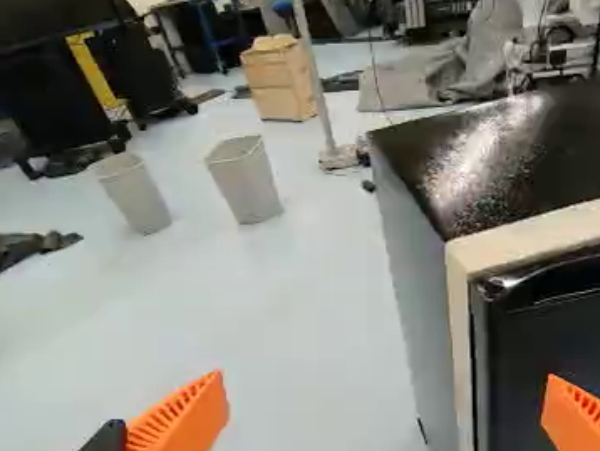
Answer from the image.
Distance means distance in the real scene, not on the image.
The estimated distance from point (284, 84) to point (173, 134) is 134 cm.
The distance from the camera to point (305, 170) is 281 cm.
In camera coordinates, point (173, 134) has a depth of 438 cm.
Measured from the camera, point (240, 223) is 235 cm away.
Checking point (284, 84) against point (81, 259), the one with less depth is point (81, 259).
Of point (67, 15) and point (22, 131), the more distant from the viewpoint is point (22, 131).
